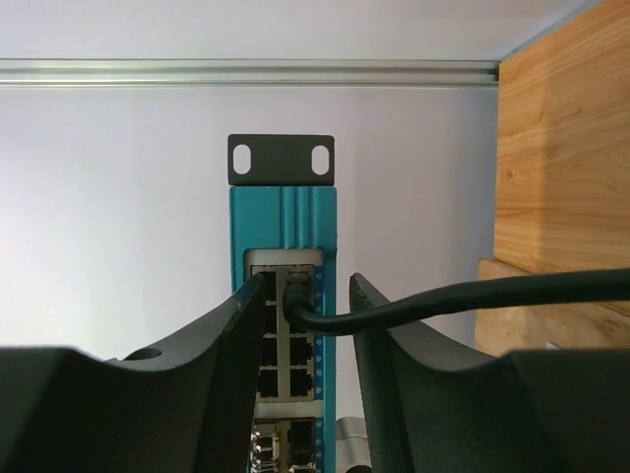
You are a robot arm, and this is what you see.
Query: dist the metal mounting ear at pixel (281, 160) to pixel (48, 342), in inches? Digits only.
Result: 24.4
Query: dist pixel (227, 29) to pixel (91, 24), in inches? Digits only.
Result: 6.2
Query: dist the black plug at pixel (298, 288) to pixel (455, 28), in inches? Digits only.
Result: 17.1
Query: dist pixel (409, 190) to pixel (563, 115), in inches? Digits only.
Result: 9.3
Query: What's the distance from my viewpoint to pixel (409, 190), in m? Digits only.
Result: 0.596
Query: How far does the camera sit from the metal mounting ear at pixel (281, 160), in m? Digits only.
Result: 0.153
